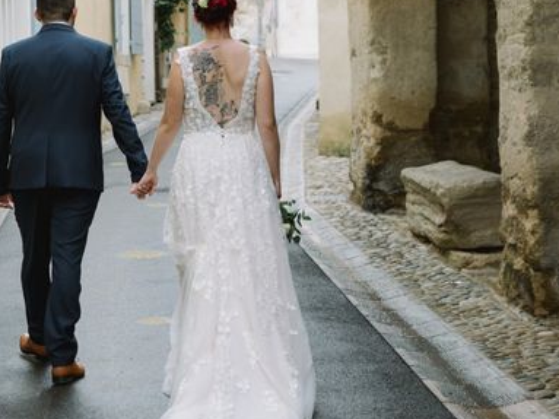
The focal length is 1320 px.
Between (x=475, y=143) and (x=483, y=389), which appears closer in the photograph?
(x=483, y=389)

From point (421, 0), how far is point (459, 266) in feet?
10.3

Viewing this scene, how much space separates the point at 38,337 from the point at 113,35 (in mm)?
15107

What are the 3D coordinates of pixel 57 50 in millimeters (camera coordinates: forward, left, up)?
(5495, 930, 667)

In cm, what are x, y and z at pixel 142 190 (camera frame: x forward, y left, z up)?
(533, 55, 8)

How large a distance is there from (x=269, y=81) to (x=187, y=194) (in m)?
0.54

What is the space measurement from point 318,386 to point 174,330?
2.47ft

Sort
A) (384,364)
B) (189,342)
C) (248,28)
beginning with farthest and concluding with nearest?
1. (248,28)
2. (384,364)
3. (189,342)

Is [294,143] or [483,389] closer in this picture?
[483,389]

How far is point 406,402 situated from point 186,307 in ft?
3.19

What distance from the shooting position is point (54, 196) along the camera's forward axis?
18.2 feet

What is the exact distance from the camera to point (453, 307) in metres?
7.21

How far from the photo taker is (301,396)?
491cm

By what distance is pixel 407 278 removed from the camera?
8109 millimetres

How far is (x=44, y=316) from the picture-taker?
588 centimetres

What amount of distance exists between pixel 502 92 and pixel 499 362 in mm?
1796

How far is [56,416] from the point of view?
198 inches

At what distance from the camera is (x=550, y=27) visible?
21.8ft

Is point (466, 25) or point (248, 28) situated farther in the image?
point (248, 28)

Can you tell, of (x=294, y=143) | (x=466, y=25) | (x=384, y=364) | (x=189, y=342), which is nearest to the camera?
(x=189, y=342)

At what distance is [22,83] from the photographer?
551 cm

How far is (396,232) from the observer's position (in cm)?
993

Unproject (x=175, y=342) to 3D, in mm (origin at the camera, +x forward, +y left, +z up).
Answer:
(5077, 397, -509)
